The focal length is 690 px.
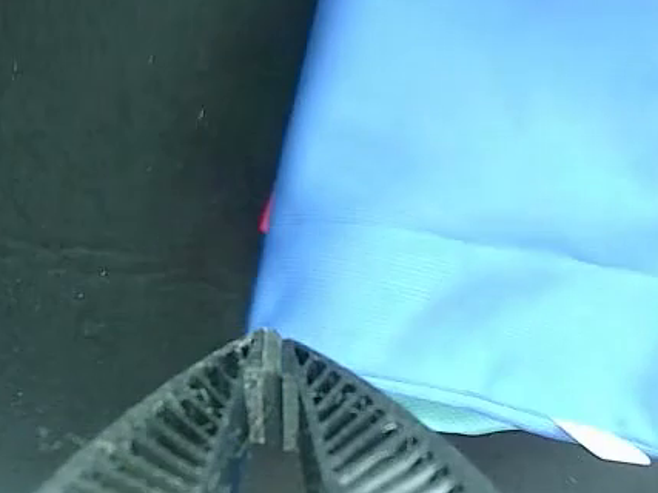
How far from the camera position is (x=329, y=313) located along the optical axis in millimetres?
183

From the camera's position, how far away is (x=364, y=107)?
0.197 meters

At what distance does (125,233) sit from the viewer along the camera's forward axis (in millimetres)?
265

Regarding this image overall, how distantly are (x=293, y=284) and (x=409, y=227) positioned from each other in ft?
0.117

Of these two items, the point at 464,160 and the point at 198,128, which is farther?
the point at 198,128

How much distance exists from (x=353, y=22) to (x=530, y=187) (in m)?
0.069

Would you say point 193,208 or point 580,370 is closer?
point 580,370

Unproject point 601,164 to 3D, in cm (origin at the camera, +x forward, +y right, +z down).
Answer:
(20.1, 7.8, -2.4)

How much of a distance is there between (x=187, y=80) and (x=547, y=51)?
132mm

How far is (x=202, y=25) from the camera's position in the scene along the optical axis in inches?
10.42

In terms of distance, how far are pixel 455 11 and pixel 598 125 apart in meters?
0.053

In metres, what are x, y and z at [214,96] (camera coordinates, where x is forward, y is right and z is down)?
(0.266, -0.044, -0.058)

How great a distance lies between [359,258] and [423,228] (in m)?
0.020

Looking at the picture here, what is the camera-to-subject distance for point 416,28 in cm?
20.2

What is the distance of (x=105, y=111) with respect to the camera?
0.859 ft

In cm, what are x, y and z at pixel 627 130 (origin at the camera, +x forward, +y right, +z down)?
(20.4, 8.7, -3.4)

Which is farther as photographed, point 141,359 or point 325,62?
point 141,359

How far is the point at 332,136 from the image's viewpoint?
19.5cm

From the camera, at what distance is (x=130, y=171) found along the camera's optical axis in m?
0.264

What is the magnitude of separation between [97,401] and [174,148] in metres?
0.102

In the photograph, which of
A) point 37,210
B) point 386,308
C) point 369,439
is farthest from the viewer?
point 37,210

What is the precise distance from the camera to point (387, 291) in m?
0.186

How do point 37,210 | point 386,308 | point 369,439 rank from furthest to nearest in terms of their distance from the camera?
point 37,210
point 386,308
point 369,439
